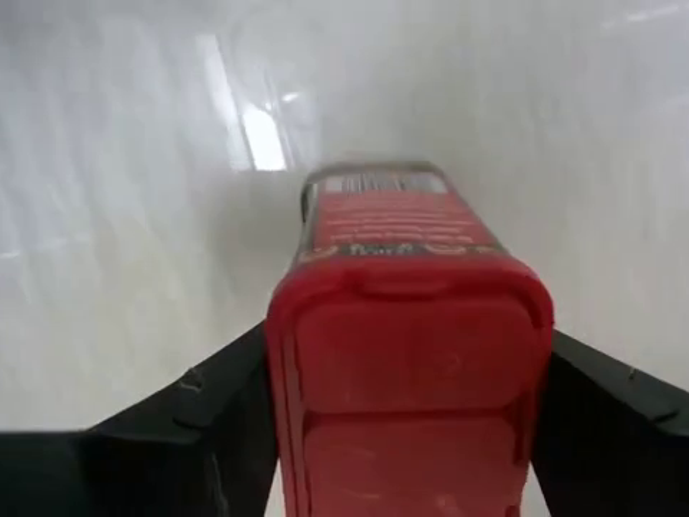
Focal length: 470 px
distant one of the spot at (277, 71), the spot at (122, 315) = spot at (122, 315)
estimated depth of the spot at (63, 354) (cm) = 18.8
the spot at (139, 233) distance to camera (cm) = 17.4
